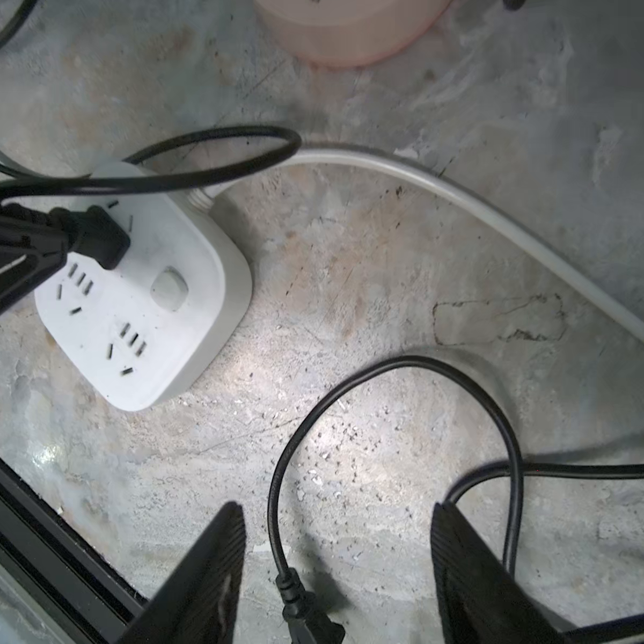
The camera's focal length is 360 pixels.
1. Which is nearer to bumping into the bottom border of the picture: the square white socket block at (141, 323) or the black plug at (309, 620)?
the black plug
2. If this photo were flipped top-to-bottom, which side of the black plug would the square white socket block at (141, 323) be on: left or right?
left
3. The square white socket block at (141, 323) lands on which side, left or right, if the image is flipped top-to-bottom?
left
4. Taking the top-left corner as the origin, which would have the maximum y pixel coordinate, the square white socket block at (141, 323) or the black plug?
the black plug
